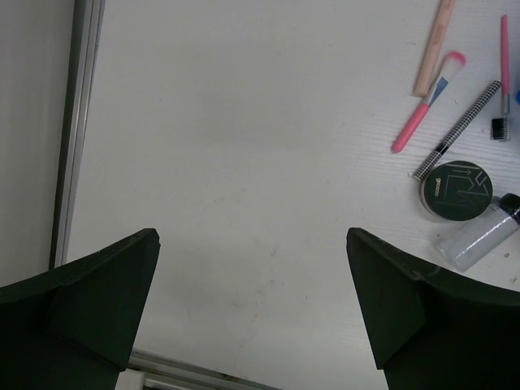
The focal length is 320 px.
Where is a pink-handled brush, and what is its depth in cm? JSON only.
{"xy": [456, 60], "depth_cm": 34.3}
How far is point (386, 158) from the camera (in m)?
0.36
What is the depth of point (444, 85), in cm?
34.6
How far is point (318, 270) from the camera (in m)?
0.37
